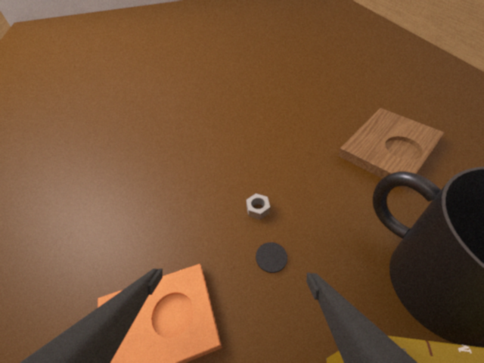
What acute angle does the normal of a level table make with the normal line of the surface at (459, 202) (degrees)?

88

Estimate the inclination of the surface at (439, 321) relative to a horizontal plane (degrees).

87

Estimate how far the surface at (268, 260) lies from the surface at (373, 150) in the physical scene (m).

0.16

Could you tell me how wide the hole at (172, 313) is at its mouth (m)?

0.03

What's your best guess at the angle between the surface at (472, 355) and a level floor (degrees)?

0

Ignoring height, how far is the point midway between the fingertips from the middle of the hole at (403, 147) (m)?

0.23

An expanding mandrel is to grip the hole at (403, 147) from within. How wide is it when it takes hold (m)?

0.04

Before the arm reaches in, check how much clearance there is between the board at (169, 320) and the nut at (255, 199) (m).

0.06

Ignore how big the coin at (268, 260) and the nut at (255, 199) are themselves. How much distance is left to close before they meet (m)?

0.02

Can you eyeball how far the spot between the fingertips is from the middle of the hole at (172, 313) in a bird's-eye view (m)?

0.05

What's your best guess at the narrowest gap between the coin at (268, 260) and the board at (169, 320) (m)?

0.04

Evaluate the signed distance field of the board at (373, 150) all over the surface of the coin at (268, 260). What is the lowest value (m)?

0.12

